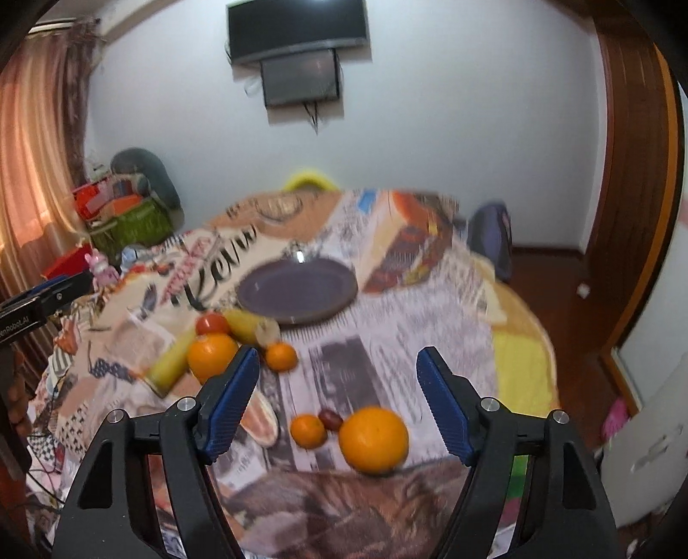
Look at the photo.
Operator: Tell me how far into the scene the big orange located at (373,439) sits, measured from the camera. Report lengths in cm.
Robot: Relative to the camera, the big orange located at (373,439) sits at a depth of 19.5 cm.
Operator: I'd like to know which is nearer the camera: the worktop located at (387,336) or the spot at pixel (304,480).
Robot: For the worktop located at (387,336) versus the spot at pixel (304,480), closer to the camera is the spot at pixel (304,480).
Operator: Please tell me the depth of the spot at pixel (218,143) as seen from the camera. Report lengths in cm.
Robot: The spot at pixel (218,143) is at a depth of 130.3 cm.
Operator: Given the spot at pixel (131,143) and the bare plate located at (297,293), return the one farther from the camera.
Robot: Of the spot at pixel (131,143) and the bare plate located at (297,293), the more remote from the camera is the spot at pixel (131,143).
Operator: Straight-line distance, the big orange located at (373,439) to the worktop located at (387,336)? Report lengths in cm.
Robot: In the real scene, the big orange located at (373,439) and the worktop located at (387,336) are separated by 16.6 cm, point to point.
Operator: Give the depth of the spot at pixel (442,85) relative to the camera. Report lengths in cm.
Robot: Looking through the camera, the spot at pixel (442,85) is about 104.4 cm away.
